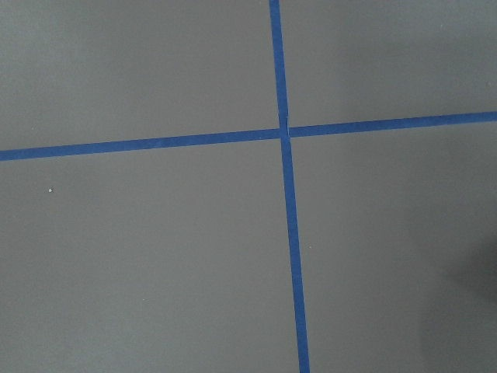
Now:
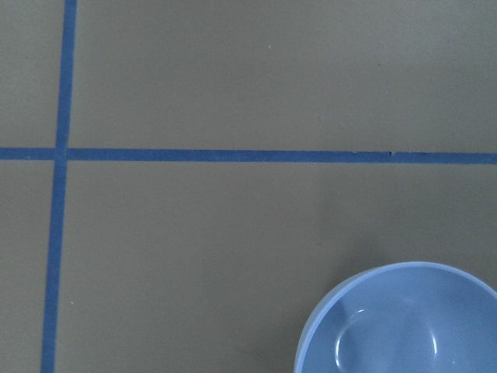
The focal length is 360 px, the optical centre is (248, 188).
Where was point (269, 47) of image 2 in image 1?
[440, 28]
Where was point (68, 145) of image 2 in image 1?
[289, 126]
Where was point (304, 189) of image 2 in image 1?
[480, 143]
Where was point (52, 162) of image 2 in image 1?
[279, 139]
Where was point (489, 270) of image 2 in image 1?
out of view
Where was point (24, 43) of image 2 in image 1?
[243, 46]
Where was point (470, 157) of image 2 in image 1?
out of view
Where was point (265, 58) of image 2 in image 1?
[438, 38]
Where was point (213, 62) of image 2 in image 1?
[396, 45]
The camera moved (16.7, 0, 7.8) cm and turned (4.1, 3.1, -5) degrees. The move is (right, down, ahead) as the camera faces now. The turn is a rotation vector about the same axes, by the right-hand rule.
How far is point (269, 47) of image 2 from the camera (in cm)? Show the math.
Same point in image 1: (440, 28)
Lens distortion: small
With the camera's turn undone = (440, 28) rotated by (-4.1, -3.1, 5) degrees = (422, 77)
Disparity in x = 422 - 269 = 153 px
Pixels from centre = 422 - 248 = 174 px
Depth = (focal length * move right - pixels from centre * move ahead) / disparity = (360 * 16.7 - 174 * 7.8) / 153 = (6012 - 1357.2) / 153 = 4654.8 / 153 = 30.4 cm
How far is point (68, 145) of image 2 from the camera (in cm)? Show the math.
Same point in image 1: (289, 126)
Lens distortion: small
With the camera's turn undone = (289, 126) rotated by (-4.1, -3.1, 5) degrees = (273, 155)
Disparity in x = 273 - 68 = 205 px
Pixels from centre = 273 - 248 = 25 px
Depth = (focal length * move right - pixels from centre * move ahead) / disparity = (360 * 16.7 - 25 * 7.8) / 205 = (6012 - 195) / 205 = 5817 / 205 = 28.4 cm
